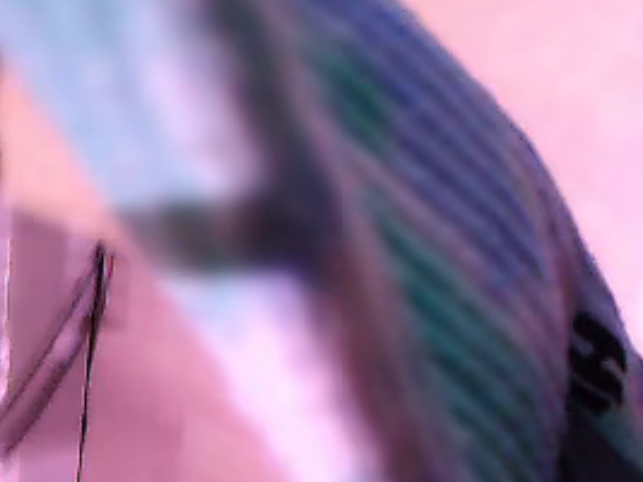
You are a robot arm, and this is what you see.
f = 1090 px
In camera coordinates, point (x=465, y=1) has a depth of 0.23 m.
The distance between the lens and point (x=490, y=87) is 0.23 m.
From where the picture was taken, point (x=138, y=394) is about 1.58 m away.
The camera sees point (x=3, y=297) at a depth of 1.50 m.
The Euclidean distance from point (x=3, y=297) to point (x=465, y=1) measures 1.34 m.
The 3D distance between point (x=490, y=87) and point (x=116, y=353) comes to 1.42 m.
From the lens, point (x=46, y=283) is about 1.56 m away.
